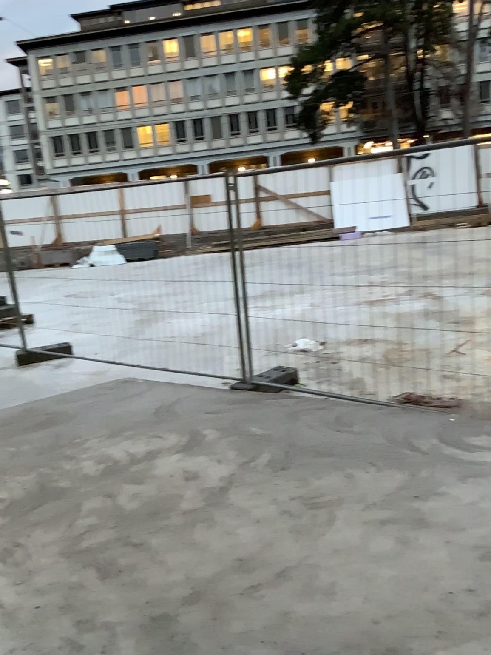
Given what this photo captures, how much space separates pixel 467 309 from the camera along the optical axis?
14.5ft

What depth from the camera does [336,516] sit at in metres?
3.16

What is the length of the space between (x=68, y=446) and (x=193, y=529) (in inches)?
72.9

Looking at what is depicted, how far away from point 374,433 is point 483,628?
217 centimetres

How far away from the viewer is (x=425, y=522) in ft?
9.81

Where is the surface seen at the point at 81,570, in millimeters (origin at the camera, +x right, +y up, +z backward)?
(-707, -1051, -2869)

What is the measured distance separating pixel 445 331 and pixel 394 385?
602 millimetres

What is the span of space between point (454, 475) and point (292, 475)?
0.86 m

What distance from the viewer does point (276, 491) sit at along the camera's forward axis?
3.55 meters

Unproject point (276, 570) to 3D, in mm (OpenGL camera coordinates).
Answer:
(124, -983, -2706)

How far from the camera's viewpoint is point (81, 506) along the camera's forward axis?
11.8 ft

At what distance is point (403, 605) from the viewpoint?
2347 mm

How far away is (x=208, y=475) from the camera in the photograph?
12.8ft

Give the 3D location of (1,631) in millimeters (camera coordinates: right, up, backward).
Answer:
(-899, -1122, -2437)

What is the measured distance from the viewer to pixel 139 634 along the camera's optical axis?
233 centimetres

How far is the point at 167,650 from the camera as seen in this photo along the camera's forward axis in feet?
7.28
